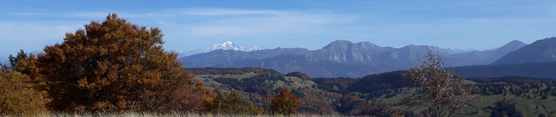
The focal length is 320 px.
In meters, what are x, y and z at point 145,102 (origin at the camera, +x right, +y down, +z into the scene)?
(-9.91, 3.27, 24.14)

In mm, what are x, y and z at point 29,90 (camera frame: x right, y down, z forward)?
(-18770, 2417, 24391)

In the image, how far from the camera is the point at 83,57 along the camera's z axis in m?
19.8

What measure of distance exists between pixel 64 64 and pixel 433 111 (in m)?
22.2

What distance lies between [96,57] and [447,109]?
20.9 metres

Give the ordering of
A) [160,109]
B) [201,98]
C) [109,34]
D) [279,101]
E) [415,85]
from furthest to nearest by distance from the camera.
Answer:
[279,101] → [201,98] → [160,109] → [109,34] → [415,85]

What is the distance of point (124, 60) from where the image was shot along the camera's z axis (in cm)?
2041

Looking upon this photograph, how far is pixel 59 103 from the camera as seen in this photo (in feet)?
72.5

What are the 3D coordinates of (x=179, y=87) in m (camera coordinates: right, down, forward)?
(-7.64, 2.29, 25.17)

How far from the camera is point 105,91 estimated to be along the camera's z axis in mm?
21344

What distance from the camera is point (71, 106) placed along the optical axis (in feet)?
66.9

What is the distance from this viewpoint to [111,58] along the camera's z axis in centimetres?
2062

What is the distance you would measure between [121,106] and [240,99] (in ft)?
126

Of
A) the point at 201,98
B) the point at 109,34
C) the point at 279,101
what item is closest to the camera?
the point at 109,34

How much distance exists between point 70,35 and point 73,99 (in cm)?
426

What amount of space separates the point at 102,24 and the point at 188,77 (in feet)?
23.6

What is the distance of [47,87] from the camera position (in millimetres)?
21969

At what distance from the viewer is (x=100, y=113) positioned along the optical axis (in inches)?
759

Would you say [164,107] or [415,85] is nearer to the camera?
[415,85]

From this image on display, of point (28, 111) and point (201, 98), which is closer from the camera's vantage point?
point (28, 111)

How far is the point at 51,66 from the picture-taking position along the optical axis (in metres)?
20.8

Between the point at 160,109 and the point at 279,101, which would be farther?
the point at 279,101

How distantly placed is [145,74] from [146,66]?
1.42m
